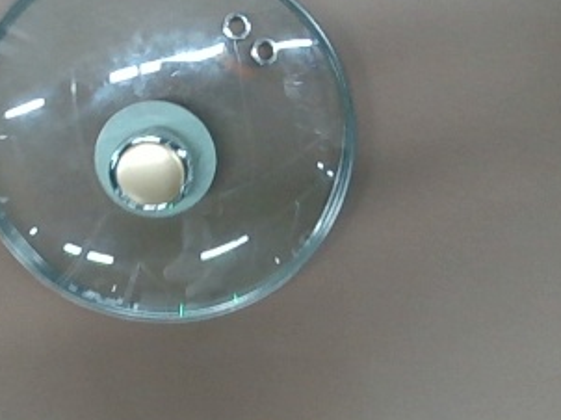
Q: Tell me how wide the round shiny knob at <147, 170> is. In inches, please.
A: Probably around 1.6 inches.
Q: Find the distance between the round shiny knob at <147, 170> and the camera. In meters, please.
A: I'd estimate 0.389 meters.
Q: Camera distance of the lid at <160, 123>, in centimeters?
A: It's roughly 40.7 centimeters from the lens.
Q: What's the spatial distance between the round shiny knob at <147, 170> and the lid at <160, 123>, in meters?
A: Best guess: 0.033 meters.
